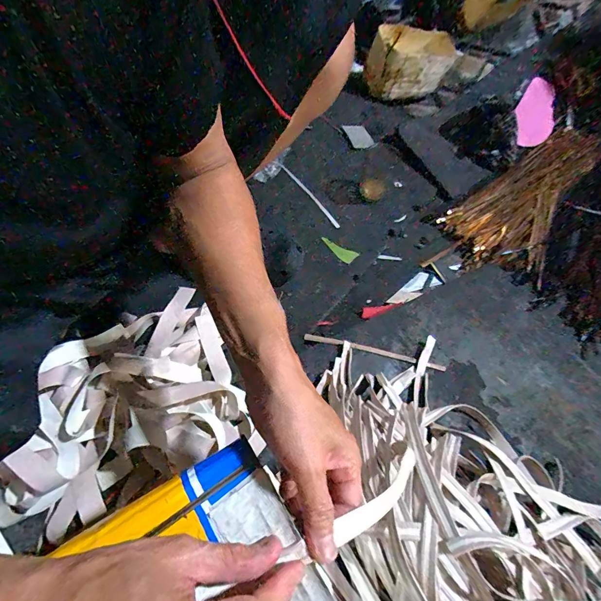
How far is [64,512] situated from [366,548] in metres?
0.36

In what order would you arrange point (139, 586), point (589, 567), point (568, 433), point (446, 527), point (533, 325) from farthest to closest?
point (533, 325) → point (568, 433) → point (589, 567) → point (446, 527) → point (139, 586)

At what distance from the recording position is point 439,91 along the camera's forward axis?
0.94 m

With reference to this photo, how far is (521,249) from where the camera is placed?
670mm

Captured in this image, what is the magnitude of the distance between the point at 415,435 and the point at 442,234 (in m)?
0.45

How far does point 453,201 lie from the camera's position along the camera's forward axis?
0.74 metres

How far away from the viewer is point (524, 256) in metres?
0.66

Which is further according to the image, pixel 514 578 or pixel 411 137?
pixel 411 137

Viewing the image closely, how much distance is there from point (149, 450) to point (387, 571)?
293 mm

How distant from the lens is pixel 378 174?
774 millimetres

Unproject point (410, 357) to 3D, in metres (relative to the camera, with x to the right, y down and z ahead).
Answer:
(0.173, 0.090, 0.553)

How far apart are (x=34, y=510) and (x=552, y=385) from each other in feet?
2.37

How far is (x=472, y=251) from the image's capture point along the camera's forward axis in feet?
2.25

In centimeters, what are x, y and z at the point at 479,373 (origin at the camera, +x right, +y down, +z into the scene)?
(28.2, 11.4, 55.0)

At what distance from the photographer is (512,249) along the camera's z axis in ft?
2.21

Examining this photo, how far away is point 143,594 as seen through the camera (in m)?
0.18

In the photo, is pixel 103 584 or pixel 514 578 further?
pixel 514 578

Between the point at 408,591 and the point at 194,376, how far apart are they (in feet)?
1.20

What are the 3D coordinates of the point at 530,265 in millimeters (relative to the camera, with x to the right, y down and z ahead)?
(427, -65, 650)

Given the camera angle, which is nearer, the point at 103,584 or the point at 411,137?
the point at 103,584

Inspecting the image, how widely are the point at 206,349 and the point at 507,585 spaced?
446 mm

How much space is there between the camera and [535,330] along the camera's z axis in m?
0.59

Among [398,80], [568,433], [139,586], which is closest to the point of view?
[139,586]
